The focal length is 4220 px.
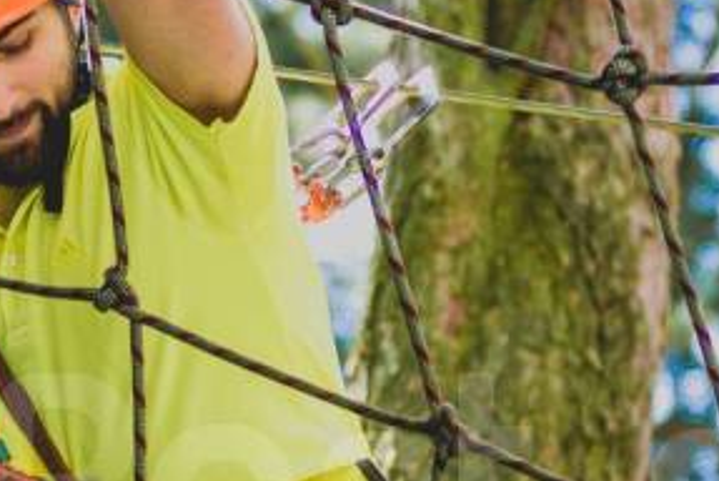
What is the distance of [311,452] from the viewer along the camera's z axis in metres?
3.86

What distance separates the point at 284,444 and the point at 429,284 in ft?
6.19

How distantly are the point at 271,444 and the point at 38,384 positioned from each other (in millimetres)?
265

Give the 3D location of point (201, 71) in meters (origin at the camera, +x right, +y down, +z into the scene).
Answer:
(-0.14, -0.15, 3.75)

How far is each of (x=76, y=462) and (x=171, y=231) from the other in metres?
0.24

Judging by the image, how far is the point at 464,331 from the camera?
5.65m

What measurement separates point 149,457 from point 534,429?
1.77 m

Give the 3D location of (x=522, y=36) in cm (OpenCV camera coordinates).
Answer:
(23, -29, 602)

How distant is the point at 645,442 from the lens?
569 centimetres

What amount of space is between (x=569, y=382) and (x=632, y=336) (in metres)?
0.16

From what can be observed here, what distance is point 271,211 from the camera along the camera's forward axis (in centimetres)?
389

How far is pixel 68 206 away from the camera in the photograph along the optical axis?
3.98 m

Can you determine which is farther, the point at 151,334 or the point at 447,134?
the point at 447,134

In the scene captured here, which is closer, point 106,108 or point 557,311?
point 106,108

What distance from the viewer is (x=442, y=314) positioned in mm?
5665

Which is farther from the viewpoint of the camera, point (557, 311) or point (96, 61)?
point (557, 311)

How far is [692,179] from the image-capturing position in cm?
1562

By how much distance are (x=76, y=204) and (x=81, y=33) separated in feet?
0.73

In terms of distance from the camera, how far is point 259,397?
382 cm

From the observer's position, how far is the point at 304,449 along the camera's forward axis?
3848 mm

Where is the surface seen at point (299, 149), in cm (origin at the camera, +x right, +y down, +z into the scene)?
(-7, -11, 488)
